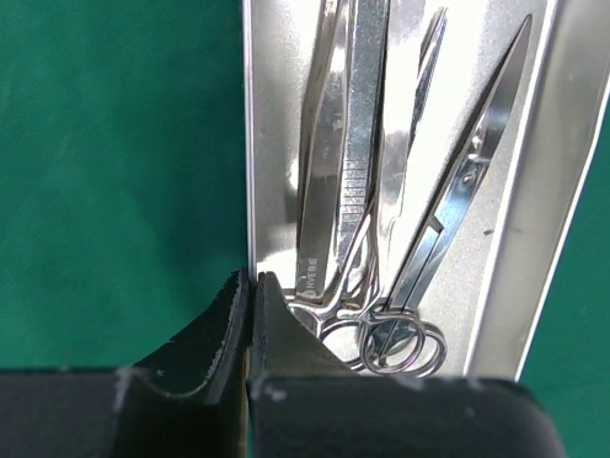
From the lens, the point at (97, 65) is about 0.125 meters away.
Seen from the camera, the point at (134, 195) lies at a depth of 0.145 meters.
The distance from the camera to the point at (262, 265) is 0.164 meters.
Measured from the camera, the point at (506, 351) is 0.204 meters away.
A straight line from the point at (97, 65) to the point at (506, 351) would be 0.185 meters long.
